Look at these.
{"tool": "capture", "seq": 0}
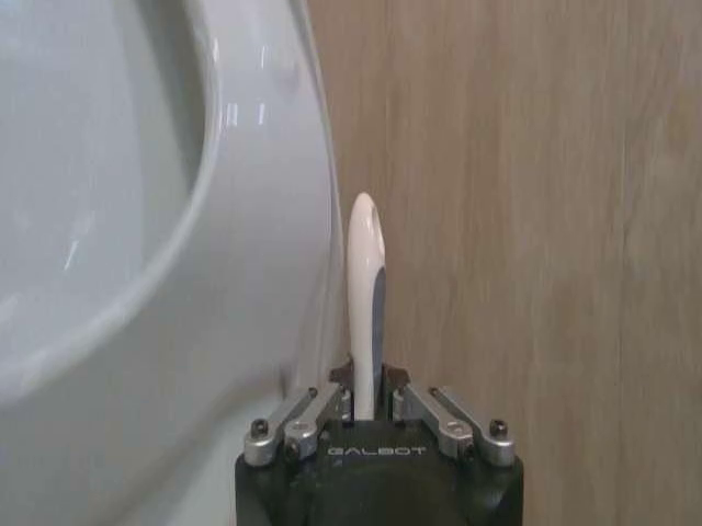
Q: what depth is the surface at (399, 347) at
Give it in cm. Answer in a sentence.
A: That's 57.1 centimetres.
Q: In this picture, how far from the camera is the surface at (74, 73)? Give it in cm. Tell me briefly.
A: Estimated at 19.8 centimetres.
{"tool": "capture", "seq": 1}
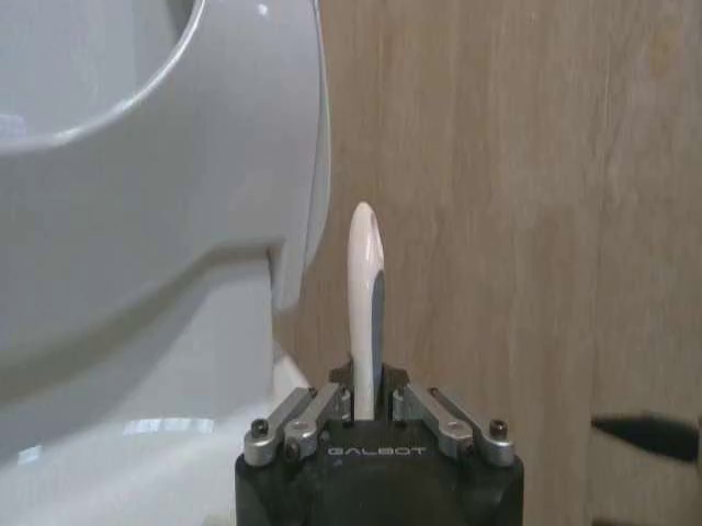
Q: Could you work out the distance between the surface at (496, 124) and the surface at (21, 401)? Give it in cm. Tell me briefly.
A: Around 47.4 centimetres, point to point.
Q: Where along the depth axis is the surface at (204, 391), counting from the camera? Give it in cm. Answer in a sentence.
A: I'd estimate 23.7 centimetres.
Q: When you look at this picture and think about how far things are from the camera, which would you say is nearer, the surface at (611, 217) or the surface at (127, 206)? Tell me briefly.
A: Should be the surface at (127, 206).
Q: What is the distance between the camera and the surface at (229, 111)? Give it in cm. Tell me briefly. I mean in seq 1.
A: Maybe 20.4 centimetres.
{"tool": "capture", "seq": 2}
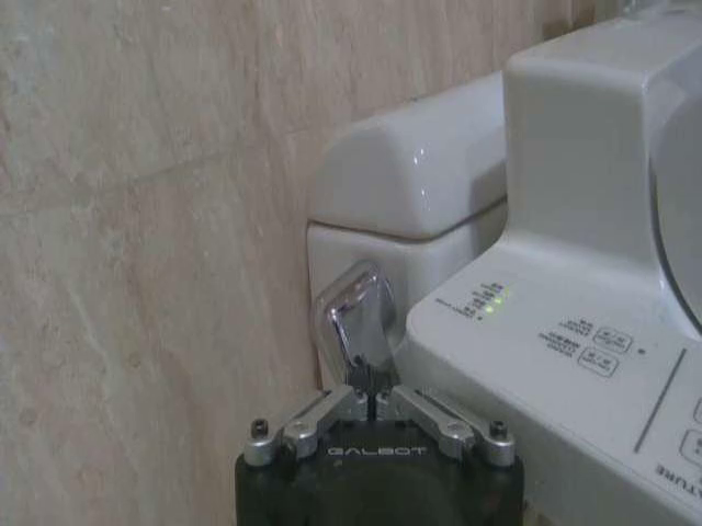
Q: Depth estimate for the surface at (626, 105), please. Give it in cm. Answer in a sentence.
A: I'd estimate 19.3 centimetres.
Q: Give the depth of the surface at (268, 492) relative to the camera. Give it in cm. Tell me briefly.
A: Roughly 11.0 centimetres.
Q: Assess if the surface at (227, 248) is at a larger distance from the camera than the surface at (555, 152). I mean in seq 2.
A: Yep.
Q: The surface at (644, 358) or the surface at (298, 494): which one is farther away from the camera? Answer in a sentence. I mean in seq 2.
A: It would be the surface at (644, 358).
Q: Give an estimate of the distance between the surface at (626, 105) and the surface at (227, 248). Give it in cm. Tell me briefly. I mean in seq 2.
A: Estimated: 31.3 centimetres.
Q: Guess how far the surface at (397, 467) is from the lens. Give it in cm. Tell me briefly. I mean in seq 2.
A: Depth: 11.8 centimetres.
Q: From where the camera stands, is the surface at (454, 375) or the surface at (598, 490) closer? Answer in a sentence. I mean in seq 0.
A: Pretty sure it's the surface at (598, 490).
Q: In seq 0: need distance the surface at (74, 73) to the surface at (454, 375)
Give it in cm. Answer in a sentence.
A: They're about 47.6 centimetres apart.
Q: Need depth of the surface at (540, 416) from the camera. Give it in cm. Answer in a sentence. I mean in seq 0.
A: I'd say 43.1 centimetres.
